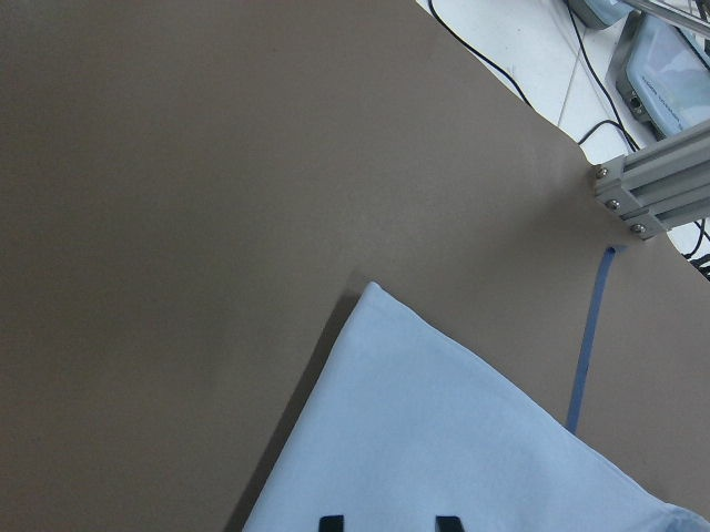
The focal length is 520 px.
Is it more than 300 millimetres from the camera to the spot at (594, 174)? Yes.
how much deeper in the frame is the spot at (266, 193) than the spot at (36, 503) About 78 millimetres further away.
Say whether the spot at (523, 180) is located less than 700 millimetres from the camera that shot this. Yes.
